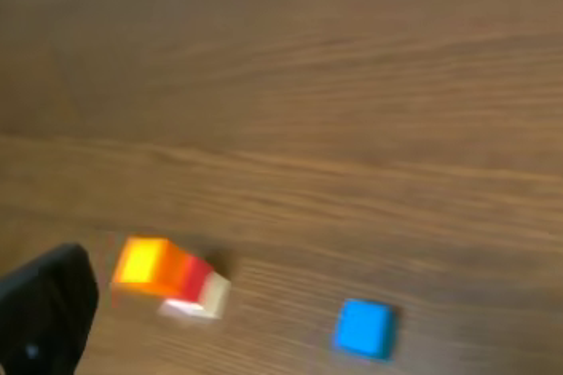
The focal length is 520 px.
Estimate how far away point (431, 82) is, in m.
0.41
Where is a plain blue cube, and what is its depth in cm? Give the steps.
Position in the image: (364, 335)
Edges: (339, 322), (392, 334)
Apparent size = sqrt((392 - 339)^2 + (334 - 322)^2) = 54 px
Real size: about 3.0 cm
Distance from the camera = focal length * real size / apparent size = 520 * 3.0 / 54 = 28.9 cm
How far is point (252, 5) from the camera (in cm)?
53.8
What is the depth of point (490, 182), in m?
0.35
